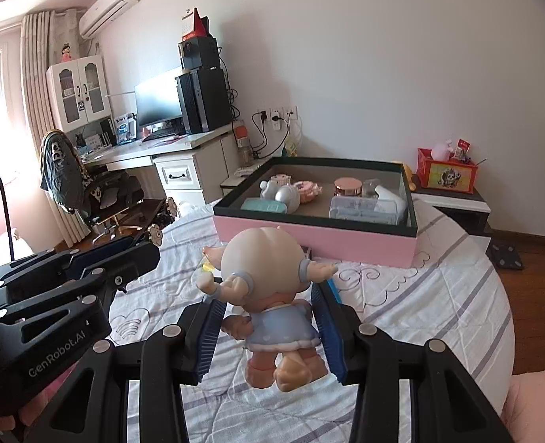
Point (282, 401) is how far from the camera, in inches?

Approximately 6.4 in.

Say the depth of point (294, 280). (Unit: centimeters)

Approximately 9.9 cm.

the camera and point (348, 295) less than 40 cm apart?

Yep.

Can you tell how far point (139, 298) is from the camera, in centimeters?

Approximately 27.8 cm.

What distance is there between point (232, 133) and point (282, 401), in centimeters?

Approximately 145.7 cm.

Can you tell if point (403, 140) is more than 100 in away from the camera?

Nope.

